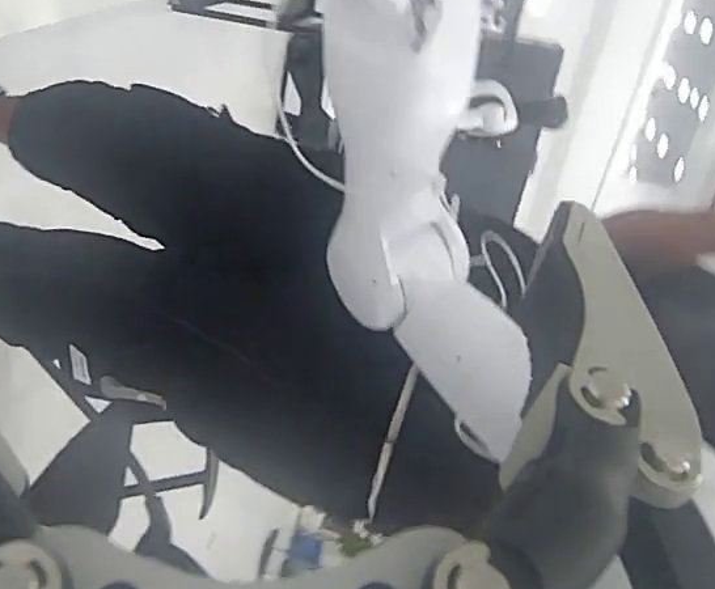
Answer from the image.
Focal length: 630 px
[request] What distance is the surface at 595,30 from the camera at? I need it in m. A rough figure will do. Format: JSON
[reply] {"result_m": 6.8}
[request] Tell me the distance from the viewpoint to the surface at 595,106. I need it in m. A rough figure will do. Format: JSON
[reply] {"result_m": 7.1}
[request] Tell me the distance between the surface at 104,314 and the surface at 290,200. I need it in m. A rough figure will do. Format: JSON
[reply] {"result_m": 0.3}
